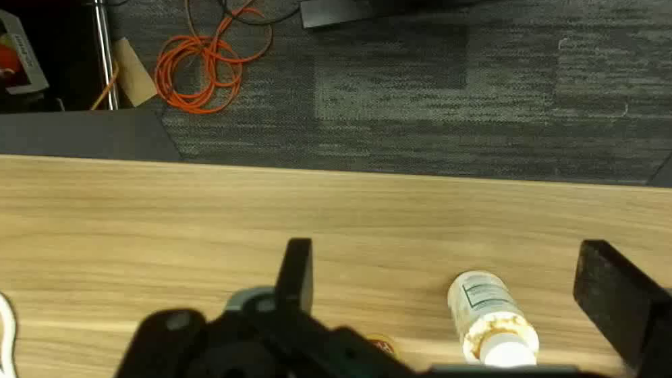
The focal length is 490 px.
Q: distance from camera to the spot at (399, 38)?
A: 135.8 centimeters
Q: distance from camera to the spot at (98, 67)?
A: 135.8 centimeters
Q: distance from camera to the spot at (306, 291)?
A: 13.3 centimeters
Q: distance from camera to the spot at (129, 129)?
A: 113.6 centimeters
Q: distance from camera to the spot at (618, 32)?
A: 128.1 centimeters
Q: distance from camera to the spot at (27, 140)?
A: 80.4 centimeters
